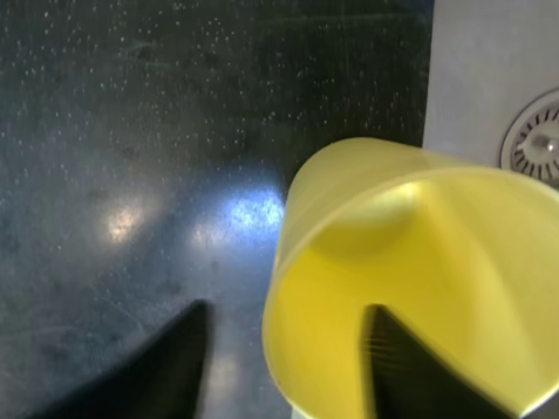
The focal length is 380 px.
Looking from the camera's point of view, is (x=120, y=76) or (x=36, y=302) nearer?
(x=120, y=76)

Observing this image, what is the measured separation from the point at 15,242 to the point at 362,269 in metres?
0.144

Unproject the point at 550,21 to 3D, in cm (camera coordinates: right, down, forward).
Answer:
(10.7, -7.4, 15.2)

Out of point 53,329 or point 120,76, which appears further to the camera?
point 53,329

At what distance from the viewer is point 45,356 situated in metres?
0.172

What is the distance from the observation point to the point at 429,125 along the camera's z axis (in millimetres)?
159

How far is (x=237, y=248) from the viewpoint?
0.539 ft

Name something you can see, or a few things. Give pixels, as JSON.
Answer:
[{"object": "yellow cup", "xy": [454, 268]}]

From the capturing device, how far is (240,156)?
153 mm

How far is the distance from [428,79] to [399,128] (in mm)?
22

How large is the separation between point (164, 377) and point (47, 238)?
0.122 meters

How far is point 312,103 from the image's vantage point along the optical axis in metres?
0.149

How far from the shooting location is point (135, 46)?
13.7cm

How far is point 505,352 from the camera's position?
10.2 centimetres

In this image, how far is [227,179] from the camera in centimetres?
15.5

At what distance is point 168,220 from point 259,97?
0.206 ft

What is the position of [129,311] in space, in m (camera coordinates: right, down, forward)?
(-0.068, 0.046, 0.169)
